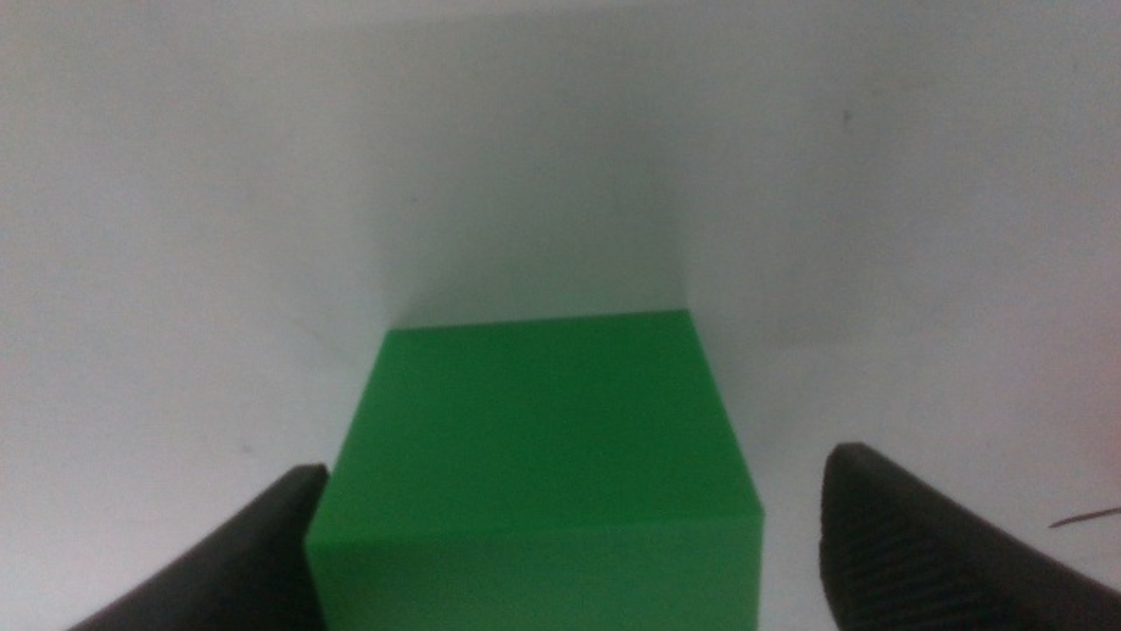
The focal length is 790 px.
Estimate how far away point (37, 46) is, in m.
0.108
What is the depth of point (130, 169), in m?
0.115
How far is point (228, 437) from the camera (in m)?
0.134
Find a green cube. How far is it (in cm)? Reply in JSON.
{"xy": [538, 507], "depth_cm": 9.0}
